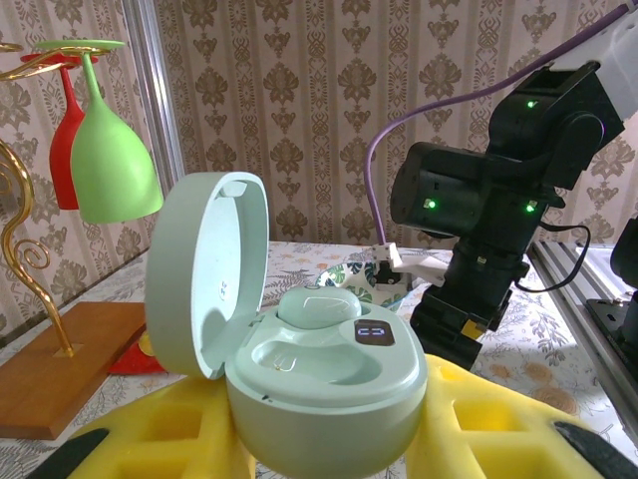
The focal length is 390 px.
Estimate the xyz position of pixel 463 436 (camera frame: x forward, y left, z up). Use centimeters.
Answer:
(6.6, -2.4, -3.3)

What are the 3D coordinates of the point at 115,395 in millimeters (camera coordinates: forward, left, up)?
(412, 222, -166)

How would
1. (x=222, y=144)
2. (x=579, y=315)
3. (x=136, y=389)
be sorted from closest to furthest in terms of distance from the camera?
1. (x=136, y=389)
2. (x=579, y=315)
3. (x=222, y=144)

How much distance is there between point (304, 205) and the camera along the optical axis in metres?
0.80

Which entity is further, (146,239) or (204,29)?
(146,239)

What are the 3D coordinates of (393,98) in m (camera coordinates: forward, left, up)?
(0.680, -0.124, 0.249)

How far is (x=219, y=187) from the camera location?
0.294ft

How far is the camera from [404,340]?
0.290 feet

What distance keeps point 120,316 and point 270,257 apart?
0.884 ft

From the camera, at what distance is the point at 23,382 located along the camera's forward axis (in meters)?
0.41

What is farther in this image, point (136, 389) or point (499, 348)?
point (499, 348)

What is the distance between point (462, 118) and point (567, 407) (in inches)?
18.66

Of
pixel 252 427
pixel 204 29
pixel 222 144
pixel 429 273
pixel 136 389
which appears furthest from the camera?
pixel 222 144

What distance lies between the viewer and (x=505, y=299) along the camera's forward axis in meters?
0.36

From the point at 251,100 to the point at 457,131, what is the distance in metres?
0.38

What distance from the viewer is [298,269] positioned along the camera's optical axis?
2.170 feet

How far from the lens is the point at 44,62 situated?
392mm

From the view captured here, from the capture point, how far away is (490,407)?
75 millimetres

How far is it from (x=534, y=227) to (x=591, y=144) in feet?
0.24

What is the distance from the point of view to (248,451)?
0.261 feet

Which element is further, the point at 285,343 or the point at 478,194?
the point at 478,194

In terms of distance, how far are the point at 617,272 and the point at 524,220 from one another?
0.19m

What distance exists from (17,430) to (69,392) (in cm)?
4.8
